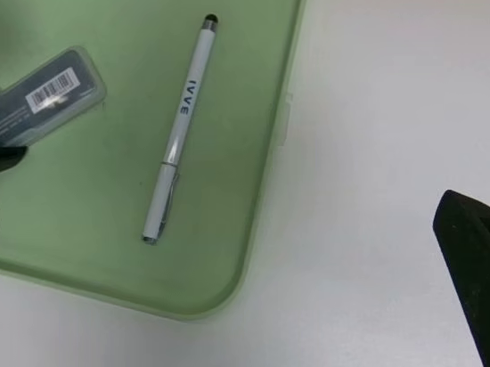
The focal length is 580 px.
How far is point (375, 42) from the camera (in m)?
0.32
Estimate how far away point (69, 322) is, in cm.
35.5
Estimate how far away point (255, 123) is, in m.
0.34
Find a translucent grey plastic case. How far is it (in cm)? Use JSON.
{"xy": [35, 103], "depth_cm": 35.4}
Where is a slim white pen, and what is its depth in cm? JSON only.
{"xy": [177, 126], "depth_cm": 34.1}
